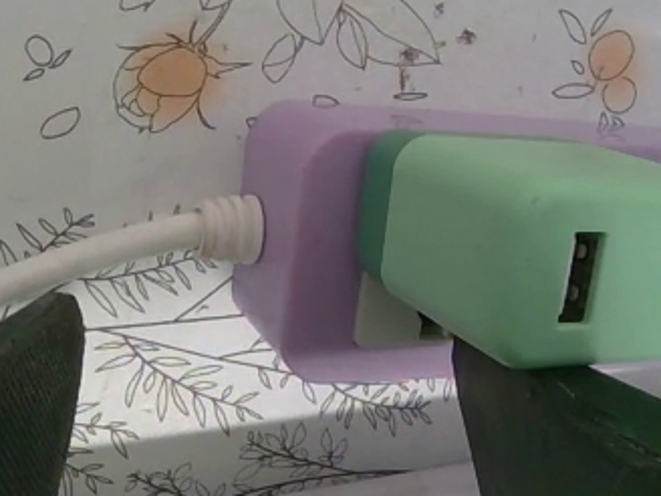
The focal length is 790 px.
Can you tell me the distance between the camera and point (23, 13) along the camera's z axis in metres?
0.137

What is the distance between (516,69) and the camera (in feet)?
0.592

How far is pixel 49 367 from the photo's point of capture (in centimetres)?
12.6

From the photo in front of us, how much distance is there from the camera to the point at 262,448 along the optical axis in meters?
0.184

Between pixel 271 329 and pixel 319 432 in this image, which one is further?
pixel 319 432

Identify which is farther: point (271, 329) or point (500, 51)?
point (500, 51)

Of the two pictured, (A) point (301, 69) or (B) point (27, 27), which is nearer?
(B) point (27, 27)

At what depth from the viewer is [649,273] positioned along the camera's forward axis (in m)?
0.108

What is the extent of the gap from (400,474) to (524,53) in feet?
0.340

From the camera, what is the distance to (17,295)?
0.150 m

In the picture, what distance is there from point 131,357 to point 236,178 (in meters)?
0.044

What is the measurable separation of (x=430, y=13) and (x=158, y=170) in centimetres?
6.7

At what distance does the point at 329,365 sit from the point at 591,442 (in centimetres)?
6.8

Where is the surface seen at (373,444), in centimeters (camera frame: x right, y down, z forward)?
(1.0, 4.8, 19.6)

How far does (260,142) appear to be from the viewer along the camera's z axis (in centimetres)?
15.5

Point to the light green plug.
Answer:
[545,253]

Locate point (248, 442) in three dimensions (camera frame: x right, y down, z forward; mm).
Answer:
(-19, 45, 183)

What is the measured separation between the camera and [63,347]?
134 mm
